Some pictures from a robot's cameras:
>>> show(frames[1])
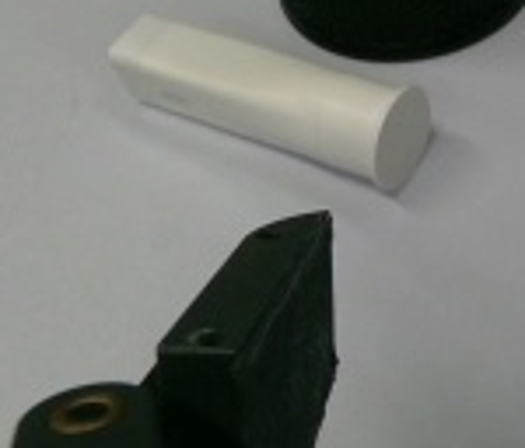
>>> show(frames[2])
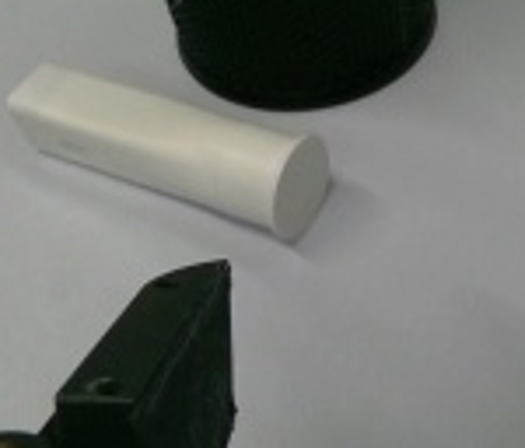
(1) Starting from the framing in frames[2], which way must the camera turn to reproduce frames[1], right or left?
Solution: left
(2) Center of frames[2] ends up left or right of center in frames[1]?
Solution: right
